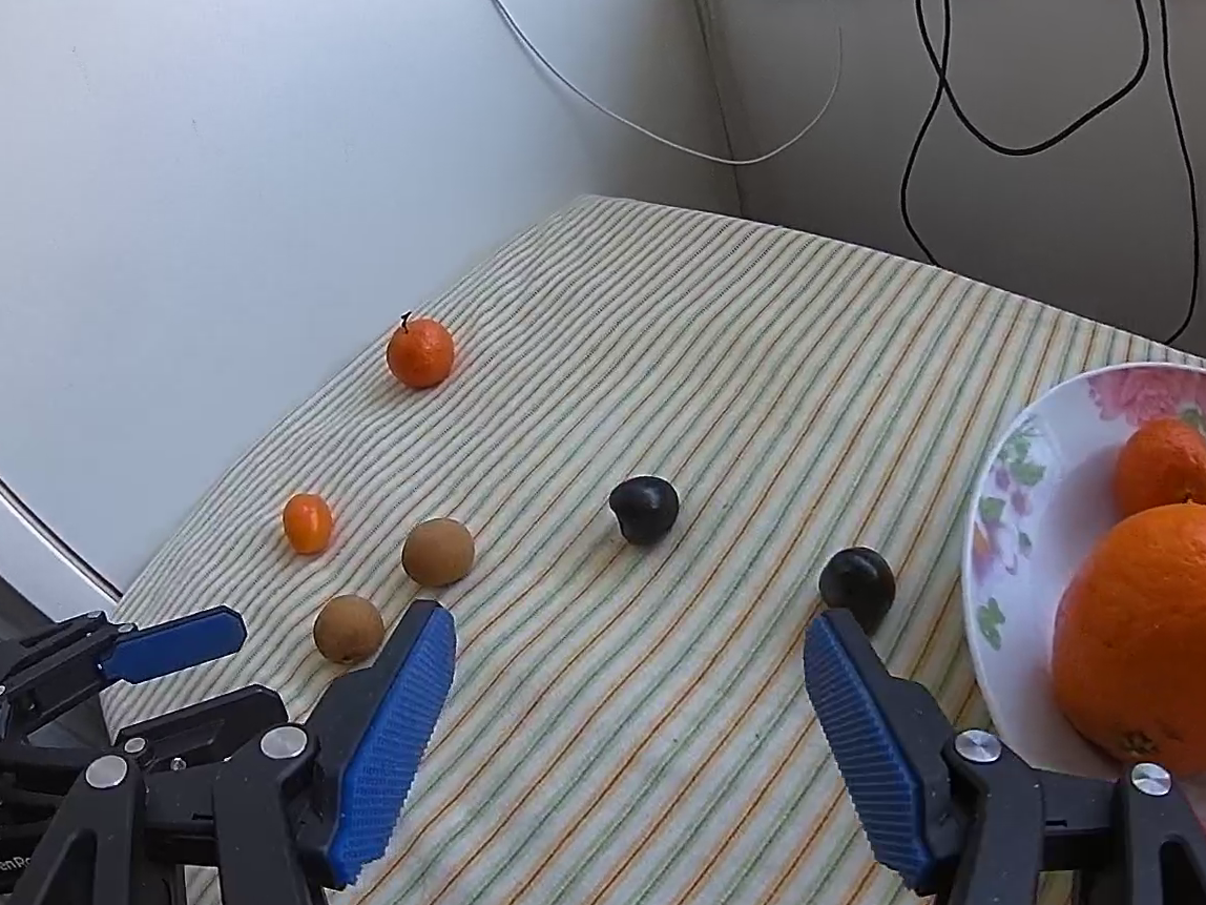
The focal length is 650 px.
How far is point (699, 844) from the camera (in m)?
0.15
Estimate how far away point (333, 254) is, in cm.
34.6
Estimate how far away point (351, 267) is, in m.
0.36
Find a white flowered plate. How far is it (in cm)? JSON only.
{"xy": [1065, 518], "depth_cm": 16.9}
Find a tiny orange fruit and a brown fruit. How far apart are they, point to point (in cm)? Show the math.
Tiny orange fruit: pixel (417, 352), depth ≈ 32.0 cm
Brown fruit: pixel (440, 547), depth ≈ 22.8 cm
Gap in the image plane ≈ 9.4 cm
Depth gap = 32.0 − 22.8 = 9.2 cm
Straight-line distance = √(gap in the image plane² + depth gap²) = √(9.4² + 9.2²) = 13.2 cm
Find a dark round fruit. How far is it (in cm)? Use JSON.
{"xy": [855, 580], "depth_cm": 17.7}
